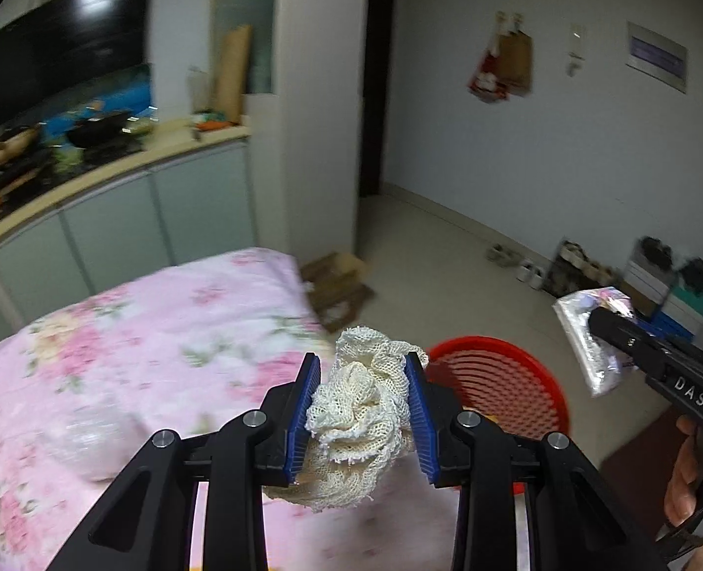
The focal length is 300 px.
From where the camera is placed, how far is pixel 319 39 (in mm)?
698

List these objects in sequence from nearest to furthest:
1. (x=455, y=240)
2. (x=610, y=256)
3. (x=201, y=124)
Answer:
(x=201, y=124)
(x=610, y=256)
(x=455, y=240)

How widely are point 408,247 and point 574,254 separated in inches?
38.94

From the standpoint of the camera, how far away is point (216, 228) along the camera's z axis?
1.116 m

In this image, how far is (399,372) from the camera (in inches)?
4.37

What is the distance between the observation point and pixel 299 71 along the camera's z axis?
0.732m

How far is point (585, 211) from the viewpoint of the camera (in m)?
1.336

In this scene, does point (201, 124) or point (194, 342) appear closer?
point (194, 342)

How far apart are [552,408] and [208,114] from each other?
1596 millimetres

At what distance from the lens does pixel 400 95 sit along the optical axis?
193.5cm

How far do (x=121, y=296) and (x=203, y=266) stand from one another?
0.462 ft

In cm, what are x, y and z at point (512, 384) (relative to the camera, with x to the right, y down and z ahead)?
(21.9, 13.5, 35.9)

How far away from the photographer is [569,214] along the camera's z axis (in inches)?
56.26

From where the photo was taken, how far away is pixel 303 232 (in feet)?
3.585

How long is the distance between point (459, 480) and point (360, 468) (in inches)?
1.71

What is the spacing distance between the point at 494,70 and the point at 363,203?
1385mm

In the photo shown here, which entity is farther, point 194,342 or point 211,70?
point 211,70

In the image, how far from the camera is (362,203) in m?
2.280

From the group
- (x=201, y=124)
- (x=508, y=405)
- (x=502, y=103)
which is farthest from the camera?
(x=502, y=103)

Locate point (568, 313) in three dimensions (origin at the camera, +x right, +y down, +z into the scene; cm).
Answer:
(14.2, 1.8, 16.2)

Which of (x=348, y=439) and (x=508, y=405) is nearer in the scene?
(x=348, y=439)

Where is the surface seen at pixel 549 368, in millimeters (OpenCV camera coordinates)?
(871, 366, 1101)

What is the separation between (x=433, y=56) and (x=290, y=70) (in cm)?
145.7
